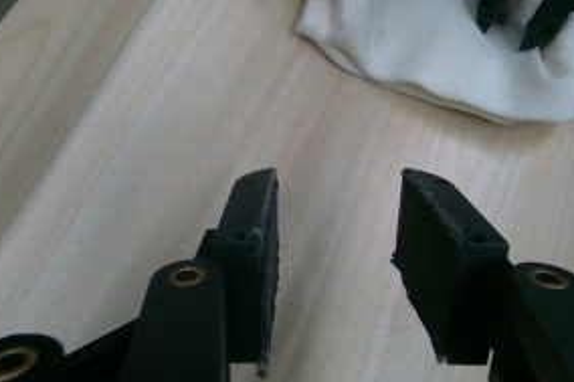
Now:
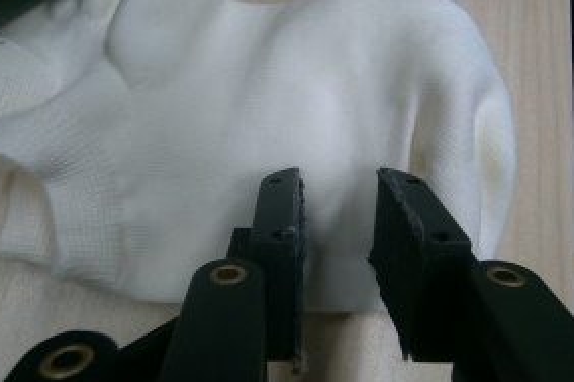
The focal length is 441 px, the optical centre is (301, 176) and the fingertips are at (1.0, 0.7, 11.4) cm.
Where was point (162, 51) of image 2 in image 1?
out of view
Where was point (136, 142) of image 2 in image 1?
out of view
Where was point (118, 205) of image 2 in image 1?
[372, 15]
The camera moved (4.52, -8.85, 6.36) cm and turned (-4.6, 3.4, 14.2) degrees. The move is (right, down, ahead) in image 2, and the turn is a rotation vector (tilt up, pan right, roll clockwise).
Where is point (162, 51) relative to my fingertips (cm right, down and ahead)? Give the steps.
In image 1: out of view, so can't triangulate
Depth ≈ 11.2 cm
Right of the camera = (x - centre x) × depth / focal length = (162 - 301) × 11.2 / 441 = -3.5 cm
Down from the camera = (y - centre y) × depth / focal length = (51 - 176) × 11.2 / 441 = -3.2 cm
Offset = (right, down, depth) - fingertips = (-3.5, -3.2, 11.2) - (1.0, 0.7, 11.4) = (-4.5, -3.9, -0.2) cm
Between the fingers? no
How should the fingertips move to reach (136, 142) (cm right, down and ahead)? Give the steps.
In image 1: out of view, so can't triangulate
Depth ≈ 10.8 cm
Right of the camera = (x - centre x) × depth / focal length = (136 - 301) × 10.8 / 441 = -4.0 cm
Down from the camera = (y - centre y) × depth / focal length = (142 - 176) × 10.8 / 441 = -0.8 cm
Offset = (right, down, depth) - fingertips = (-4.0, -0.8, 10.8) - (1.0, 0.7, 11.4) = (-5.0, -1.5, -0.6) cm
Between the fingers? no
